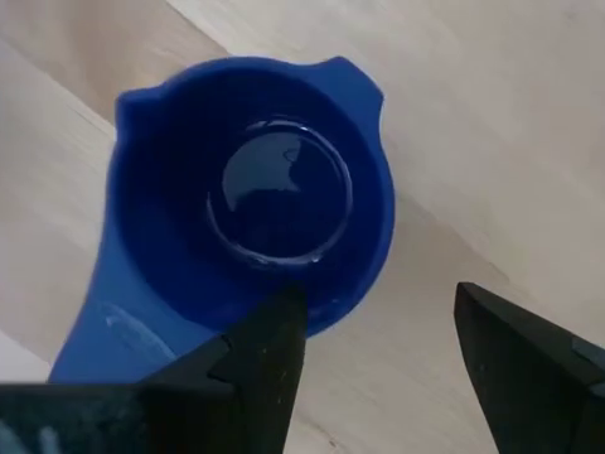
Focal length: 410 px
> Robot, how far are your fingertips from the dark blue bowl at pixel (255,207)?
2.6 in from the fingertips.
